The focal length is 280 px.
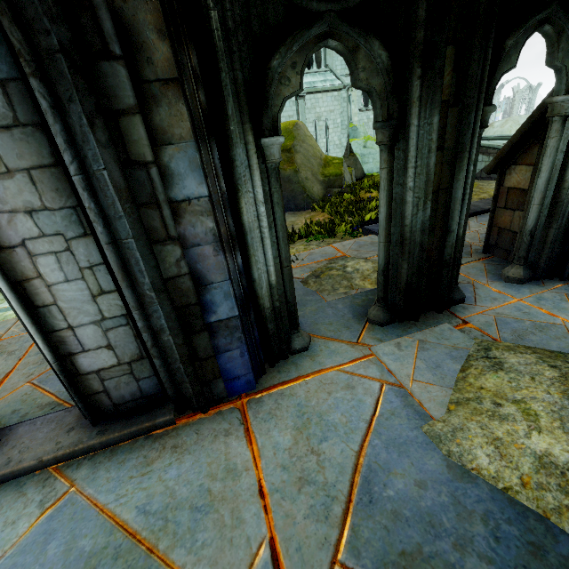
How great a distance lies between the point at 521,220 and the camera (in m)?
3.96

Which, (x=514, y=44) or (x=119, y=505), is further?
(x=514, y=44)

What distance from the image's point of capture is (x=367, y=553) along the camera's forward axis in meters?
1.65

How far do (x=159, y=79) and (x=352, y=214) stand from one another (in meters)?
7.37

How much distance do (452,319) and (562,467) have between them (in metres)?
1.82

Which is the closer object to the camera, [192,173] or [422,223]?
[192,173]

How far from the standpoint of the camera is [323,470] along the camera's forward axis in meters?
2.09

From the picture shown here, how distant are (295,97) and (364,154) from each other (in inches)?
305

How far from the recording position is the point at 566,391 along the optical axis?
2.16 meters

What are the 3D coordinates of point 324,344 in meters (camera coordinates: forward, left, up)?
(3.33, -0.46, -0.70)

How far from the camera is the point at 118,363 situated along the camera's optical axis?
2.39 m

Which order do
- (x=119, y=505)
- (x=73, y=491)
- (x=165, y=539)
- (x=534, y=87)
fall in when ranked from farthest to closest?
(x=534, y=87) > (x=73, y=491) > (x=119, y=505) > (x=165, y=539)

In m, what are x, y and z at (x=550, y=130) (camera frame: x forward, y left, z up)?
(3.23, -3.02, 1.75)

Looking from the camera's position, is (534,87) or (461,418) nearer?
(461,418)

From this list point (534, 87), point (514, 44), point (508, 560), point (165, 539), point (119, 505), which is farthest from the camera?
point (534, 87)

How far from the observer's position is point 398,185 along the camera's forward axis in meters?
2.87

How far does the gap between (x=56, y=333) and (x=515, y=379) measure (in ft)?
12.2

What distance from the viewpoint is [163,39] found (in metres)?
1.60

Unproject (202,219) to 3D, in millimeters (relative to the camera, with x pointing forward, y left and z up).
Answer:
(2055, 594, 472)

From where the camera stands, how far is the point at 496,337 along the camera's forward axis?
10.2 feet

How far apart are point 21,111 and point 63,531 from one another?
8.84ft

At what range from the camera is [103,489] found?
217cm

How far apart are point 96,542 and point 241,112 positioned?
312 cm
